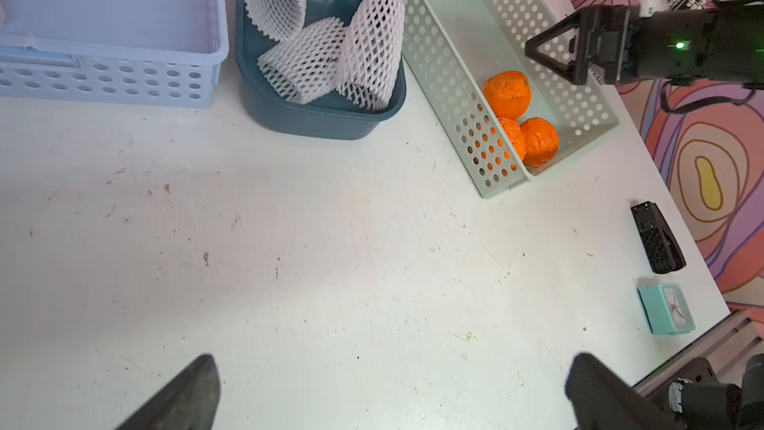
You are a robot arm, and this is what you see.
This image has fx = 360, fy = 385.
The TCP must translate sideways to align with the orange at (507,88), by 0.15 metres right.
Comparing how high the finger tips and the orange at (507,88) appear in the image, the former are lower.
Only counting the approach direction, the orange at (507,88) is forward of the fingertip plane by 0.41 metres.
